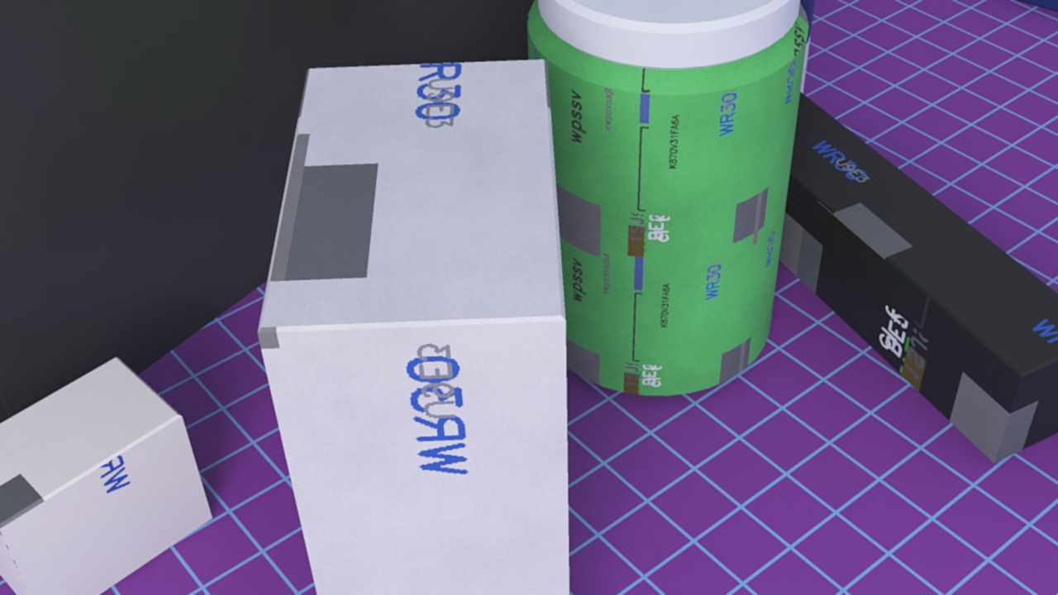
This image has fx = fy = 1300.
Are the camera and the surface at (354, 506) less than 400 mm apart? True or false?
Answer: True.
What's the as-the-crow-flies distance from the box seen at (423, 331) to the surface at (616, 214)? In mm, please. No need to be exact.
Answer: 151
Tell me the distance from the camera to the box seen at (423, 331). In mm, please. No need to be exact.
Answer: 267
